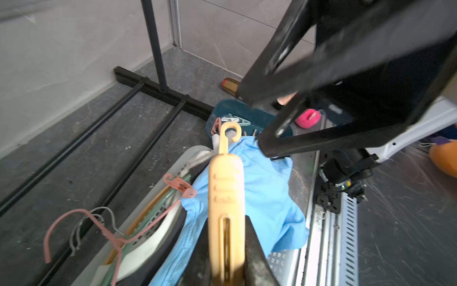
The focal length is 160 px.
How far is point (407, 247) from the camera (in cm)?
39.8
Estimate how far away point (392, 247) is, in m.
0.393
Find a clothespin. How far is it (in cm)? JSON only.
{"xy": [232, 261], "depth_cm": 5.7}
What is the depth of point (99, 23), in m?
0.475
